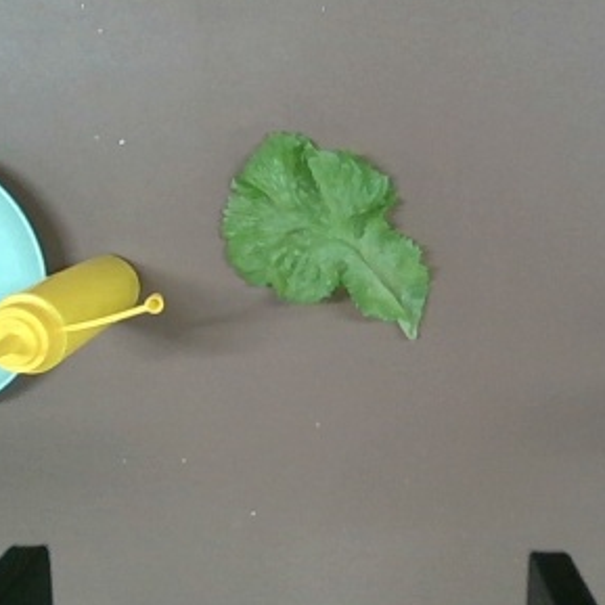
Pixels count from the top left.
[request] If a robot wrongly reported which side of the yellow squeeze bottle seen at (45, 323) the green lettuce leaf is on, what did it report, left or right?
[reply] left
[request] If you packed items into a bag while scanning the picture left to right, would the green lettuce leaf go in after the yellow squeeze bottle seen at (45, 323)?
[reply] yes
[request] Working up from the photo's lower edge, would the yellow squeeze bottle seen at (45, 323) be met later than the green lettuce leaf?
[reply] no
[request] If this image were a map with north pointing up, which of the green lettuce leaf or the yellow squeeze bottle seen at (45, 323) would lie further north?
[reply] the green lettuce leaf
